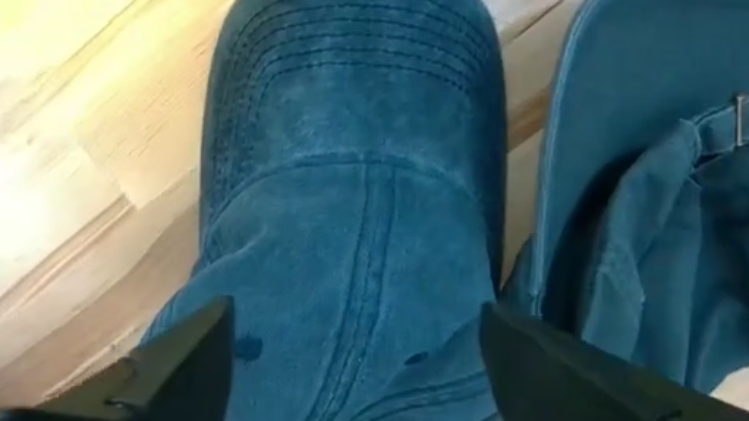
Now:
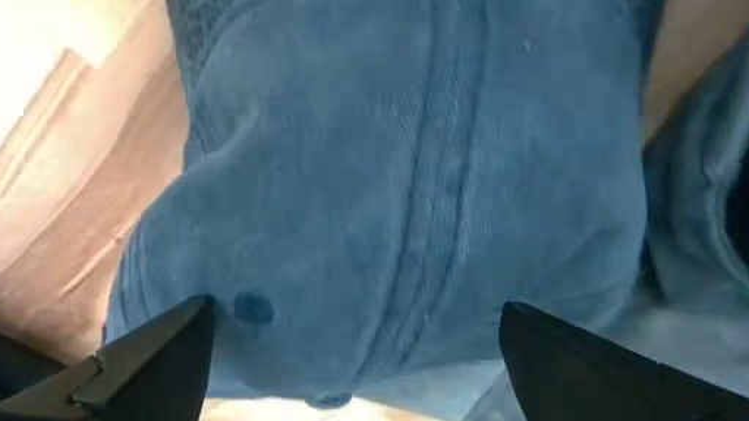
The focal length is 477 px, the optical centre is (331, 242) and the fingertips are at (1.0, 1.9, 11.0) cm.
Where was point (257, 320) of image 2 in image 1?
[249, 356]
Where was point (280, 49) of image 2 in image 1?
[280, 197]
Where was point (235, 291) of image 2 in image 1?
[240, 331]
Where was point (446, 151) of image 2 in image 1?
[373, 254]
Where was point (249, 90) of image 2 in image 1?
[261, 216]
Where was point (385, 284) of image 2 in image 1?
[336, 330]
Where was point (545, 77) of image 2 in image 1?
[429, 224]
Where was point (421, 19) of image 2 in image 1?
[360, 188]
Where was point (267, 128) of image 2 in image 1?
[273, 235]
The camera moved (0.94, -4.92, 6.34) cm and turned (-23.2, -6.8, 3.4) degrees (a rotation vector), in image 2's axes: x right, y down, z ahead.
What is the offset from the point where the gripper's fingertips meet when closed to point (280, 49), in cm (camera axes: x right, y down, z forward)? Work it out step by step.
Same point in image 1: (280, 197)
Lens distortion: small
Without the rotation = (280, 197) rotated by (23.2, 6.8, -3.4) degrees = (325, -15)
Parallax in y = -15 − 49 = -64 px
Pixels from centre = -15 − 242 = -257 px
Depth = (focal length × move down − pixels from centre × move ahead) / parallax = (477 × (-4.92) − (-257) × 6.34) / (-64) = (-2346.84 − (-1629.38)) / (-64) = -717.46 / (-64) = 11.2 cm
Right of the camera = (x − centre x) × depth / focal length = (280 − 331) × 11.2 / 477 = -1.2 cm
Down from the camera = (y − centre y) × depth / focal length = (49 − 242) × 11.2 / 477 = -4.5 cm
Offset = (right, down, depth) − fingertips = (-1.2, -4.5, 11.2) − (1.0, 1.9, 11.0) = (-2.2, -6.4, 0.2) cm
Would closing now pinch that exact spot? no
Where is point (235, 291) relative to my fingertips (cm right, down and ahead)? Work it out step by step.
Same point in image 1: (240, 331)
Lens distortion: small
Without the rotation = (240, 331) rotated by (23.2, 6.8, -3.4) degrees = (298, 139)
Parallax in y = 139 − 291 = -152 px
Pixels from centre = 139 − 242 = -103 px
Depth = (focal length × move down − pixels from centre × move ahead) / parallax = (477 × (-4.92) − (-103) × 6.34) / (-152) = (-2346.84 − (-653.02)) / (-152) = -1693.82 / (-152) = 11.1 cm
Right of the camera = (x − centre x) × depth / focal length = (235 − 331) × 11.1 / 477 = -2.2 cm
Down from the camera = (y − centre y) × depth / focal length = (291 − 242) × 11.1 / 477 = 1.1 cm
Offset = (right, down, depth) − fingertips = (-2.2, 1.1, 11.1) − (1.0, 1.9, 11.0) = (-3.2, -0.8, 0.1) cm
Would closing now pinch that exact spot? maybe
